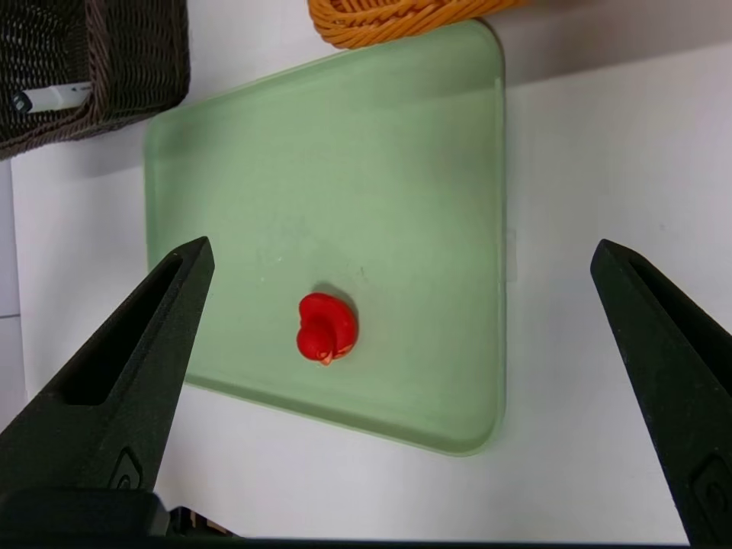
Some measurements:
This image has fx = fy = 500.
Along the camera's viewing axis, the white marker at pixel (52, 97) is 36.3 cm out.
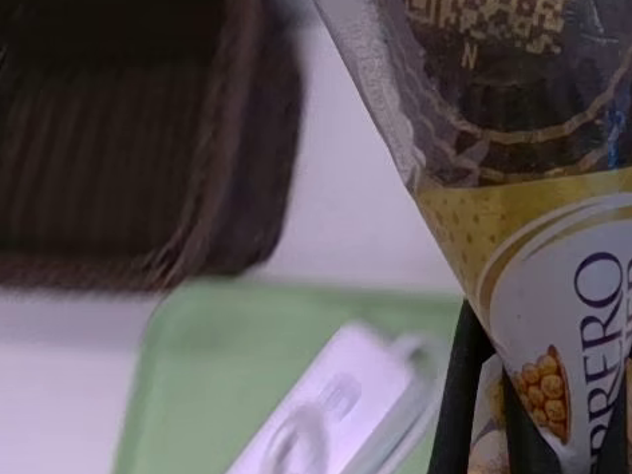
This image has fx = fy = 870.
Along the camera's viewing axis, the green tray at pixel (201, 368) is 48.9 cm out.
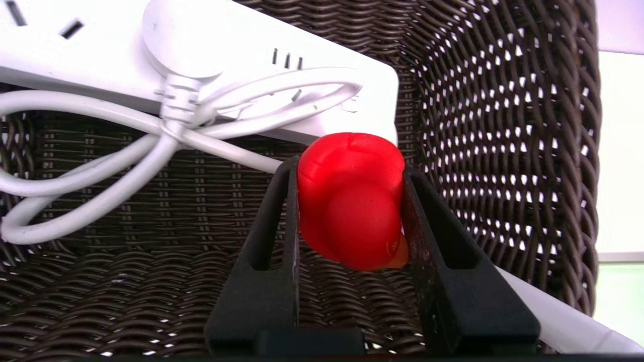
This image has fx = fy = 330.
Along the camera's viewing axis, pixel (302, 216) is 11.0 cm out.
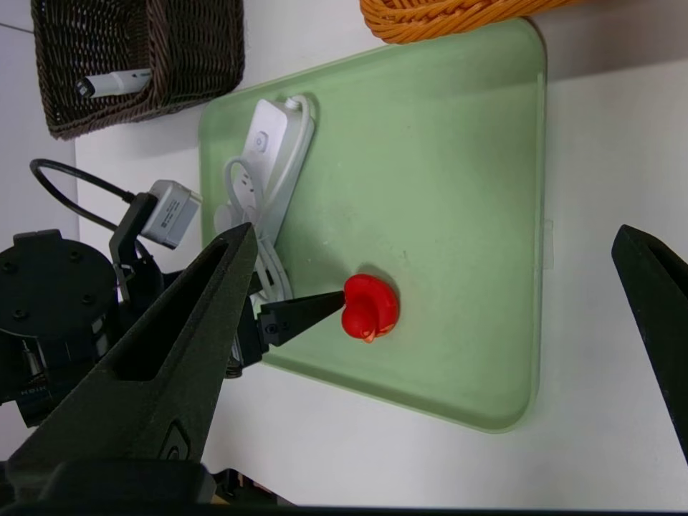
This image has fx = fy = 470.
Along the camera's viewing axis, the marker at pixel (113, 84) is 38.6 cm out.
